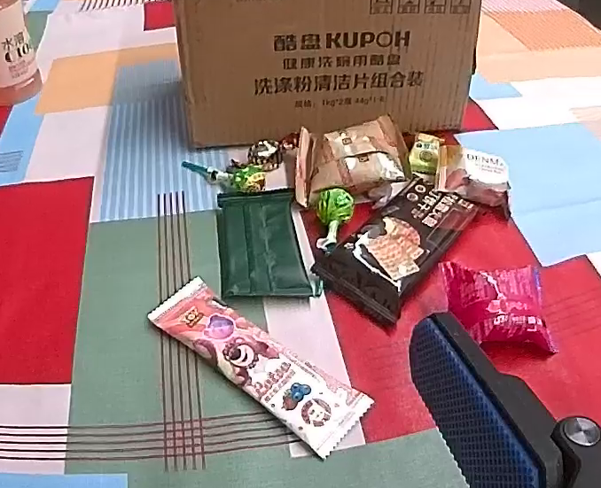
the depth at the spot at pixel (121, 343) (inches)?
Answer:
11.6
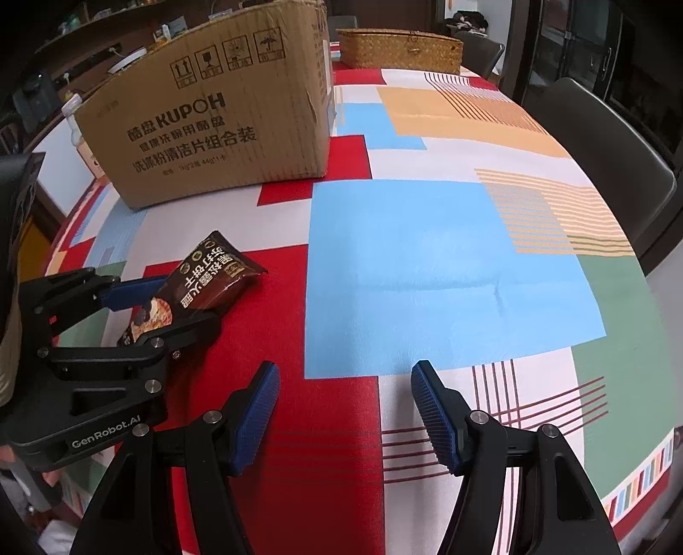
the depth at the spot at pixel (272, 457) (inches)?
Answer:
4.5
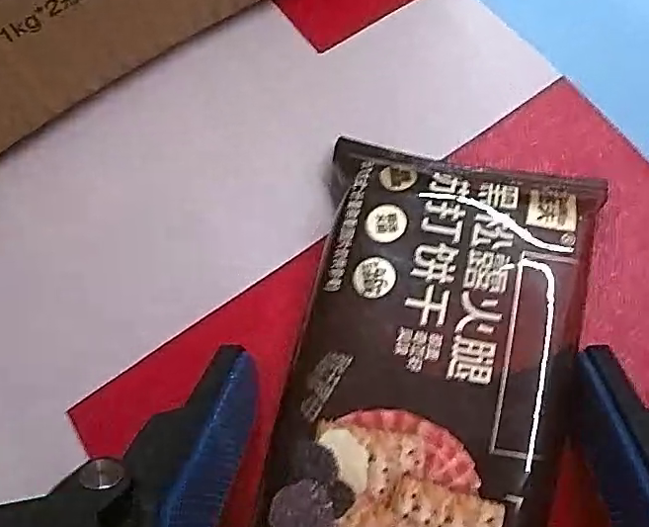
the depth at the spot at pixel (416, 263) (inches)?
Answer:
4.6
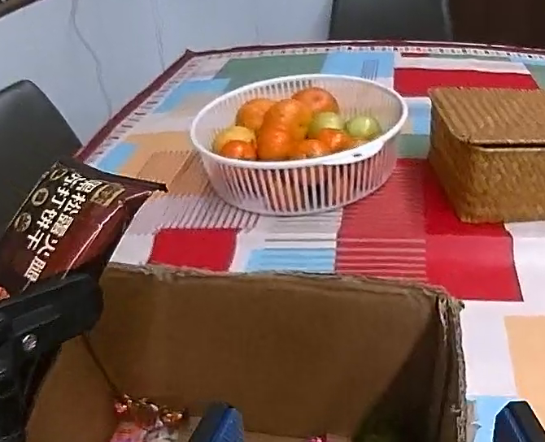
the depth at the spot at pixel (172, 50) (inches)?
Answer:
80.2
